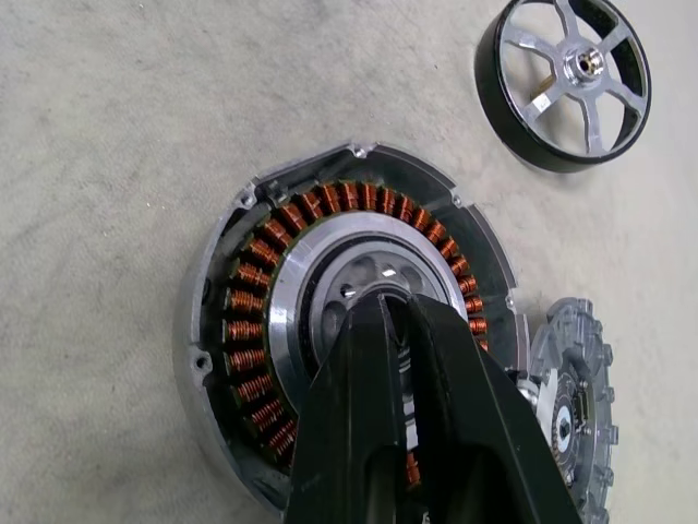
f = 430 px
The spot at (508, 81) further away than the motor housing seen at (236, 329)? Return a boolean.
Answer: true
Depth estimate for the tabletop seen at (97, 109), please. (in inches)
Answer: 4.0 in
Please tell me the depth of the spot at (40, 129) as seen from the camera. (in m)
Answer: 0.095 m
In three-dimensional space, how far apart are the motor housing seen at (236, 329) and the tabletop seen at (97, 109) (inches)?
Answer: 2.5 in
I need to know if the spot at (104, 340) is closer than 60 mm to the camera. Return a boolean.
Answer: false
